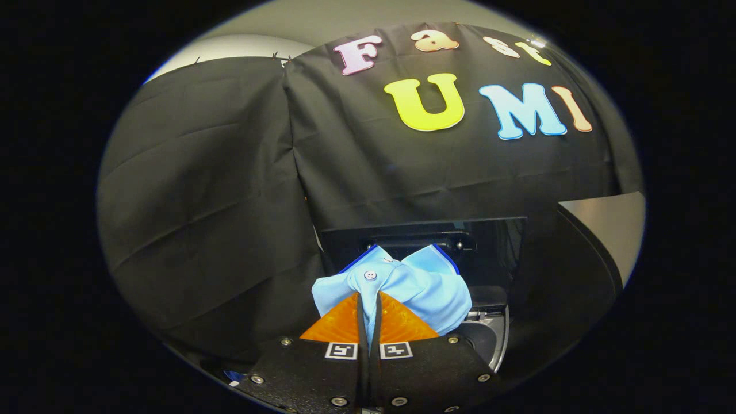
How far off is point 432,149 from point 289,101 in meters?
0.726

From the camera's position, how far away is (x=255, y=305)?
0.542m

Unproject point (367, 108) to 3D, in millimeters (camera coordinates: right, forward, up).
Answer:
(-24, 678, 513)

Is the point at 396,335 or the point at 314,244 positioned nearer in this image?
the point at 396,335

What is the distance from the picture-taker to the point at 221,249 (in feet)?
1.605

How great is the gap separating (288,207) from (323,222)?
16.8 cm

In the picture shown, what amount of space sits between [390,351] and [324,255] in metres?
0.766

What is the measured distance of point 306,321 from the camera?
677 mm

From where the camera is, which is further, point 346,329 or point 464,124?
point 464,124

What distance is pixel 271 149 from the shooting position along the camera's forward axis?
0.649m

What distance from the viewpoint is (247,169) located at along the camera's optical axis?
585 mm

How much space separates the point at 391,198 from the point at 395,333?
27.34 inches

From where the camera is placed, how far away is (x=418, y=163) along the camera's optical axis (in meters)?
0.698

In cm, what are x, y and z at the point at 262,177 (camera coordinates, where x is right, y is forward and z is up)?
(-43.0, 62.6, 16.6)

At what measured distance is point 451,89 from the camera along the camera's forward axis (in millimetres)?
564

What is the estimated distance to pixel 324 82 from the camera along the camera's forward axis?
66.5cm

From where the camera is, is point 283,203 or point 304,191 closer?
point 283,203

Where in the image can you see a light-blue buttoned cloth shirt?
[403,285]
